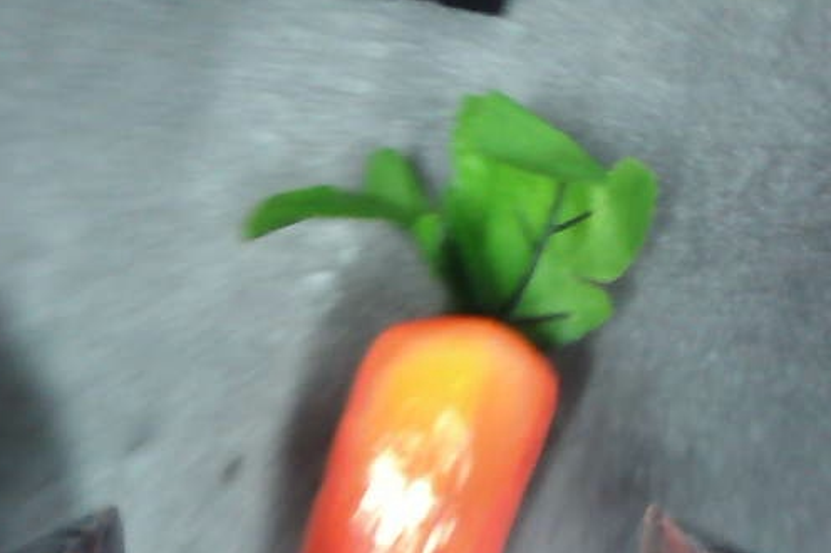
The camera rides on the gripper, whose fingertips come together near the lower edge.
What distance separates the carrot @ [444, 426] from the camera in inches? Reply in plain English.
Roughly 5 in.
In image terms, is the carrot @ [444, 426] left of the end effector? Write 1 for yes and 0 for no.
0
